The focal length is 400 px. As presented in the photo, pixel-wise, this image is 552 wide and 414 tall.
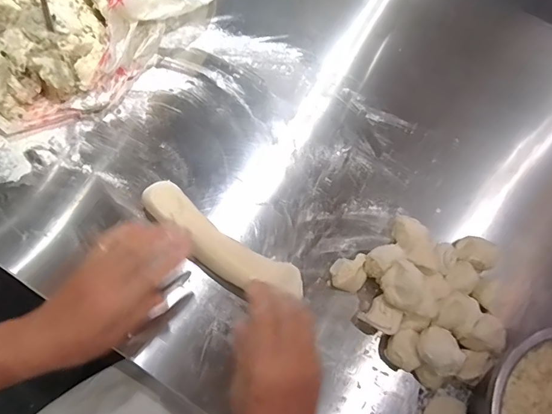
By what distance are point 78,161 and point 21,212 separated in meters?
0.087

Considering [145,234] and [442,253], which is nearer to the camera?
[145,234]

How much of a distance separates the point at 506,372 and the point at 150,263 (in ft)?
1.144

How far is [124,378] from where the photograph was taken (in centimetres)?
49.1

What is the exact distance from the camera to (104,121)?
50.8 centimetres

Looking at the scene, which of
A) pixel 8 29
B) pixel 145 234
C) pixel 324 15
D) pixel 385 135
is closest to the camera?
pixel 145 234

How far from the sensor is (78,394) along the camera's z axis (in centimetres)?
48.7

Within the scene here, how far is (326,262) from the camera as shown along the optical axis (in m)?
0.487

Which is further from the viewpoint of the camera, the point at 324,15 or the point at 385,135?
the point at 324,15

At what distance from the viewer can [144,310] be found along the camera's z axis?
1.189 feet

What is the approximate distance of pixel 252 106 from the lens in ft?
1.807

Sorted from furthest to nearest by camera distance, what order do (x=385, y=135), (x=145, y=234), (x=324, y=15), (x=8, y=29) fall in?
(x=324, y=15)
(x=385, y=135)
(x=8, y=29)
(x=145, y=234)

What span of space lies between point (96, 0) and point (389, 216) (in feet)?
1.519

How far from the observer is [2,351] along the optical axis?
1.029ft

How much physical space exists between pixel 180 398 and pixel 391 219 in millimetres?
345

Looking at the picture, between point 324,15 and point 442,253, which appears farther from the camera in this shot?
point 324,15

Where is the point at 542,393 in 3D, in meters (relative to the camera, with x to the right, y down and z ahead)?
(0.254, 0.179, 0.398)

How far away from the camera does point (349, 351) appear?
463mm

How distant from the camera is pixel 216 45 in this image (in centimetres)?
58.3

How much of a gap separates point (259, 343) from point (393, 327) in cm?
17.6

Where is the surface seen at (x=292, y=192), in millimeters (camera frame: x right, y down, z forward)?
(21, -18, 515)

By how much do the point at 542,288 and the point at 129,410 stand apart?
50.63 inches

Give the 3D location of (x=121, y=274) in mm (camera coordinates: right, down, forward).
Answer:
(-138, 60, 346)
